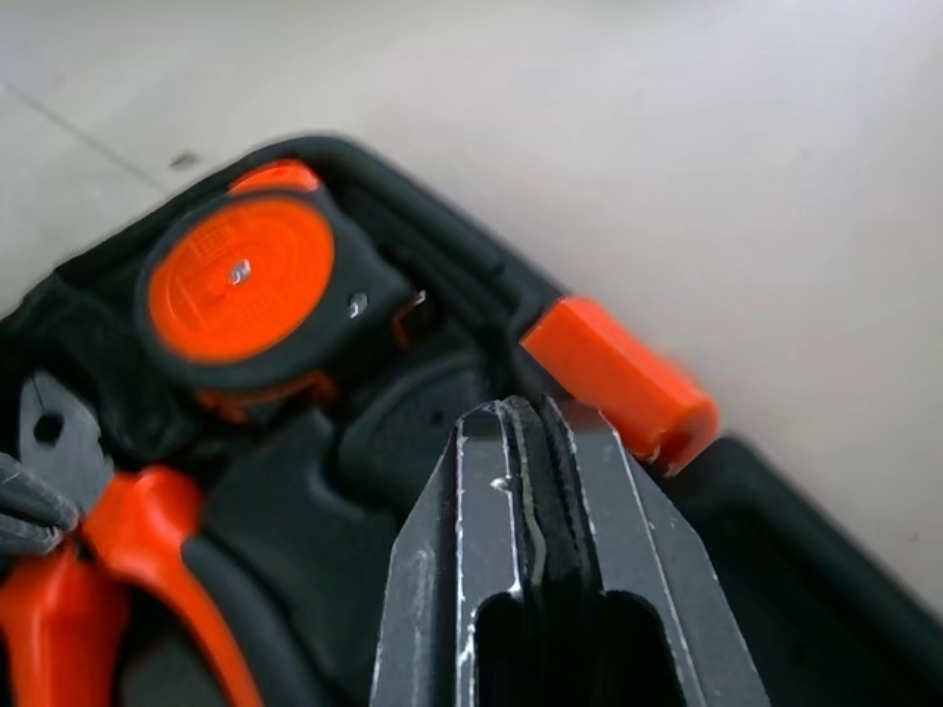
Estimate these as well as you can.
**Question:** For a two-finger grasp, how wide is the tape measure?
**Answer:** roughly 54 mm

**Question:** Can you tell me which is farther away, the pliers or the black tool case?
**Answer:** the pliers

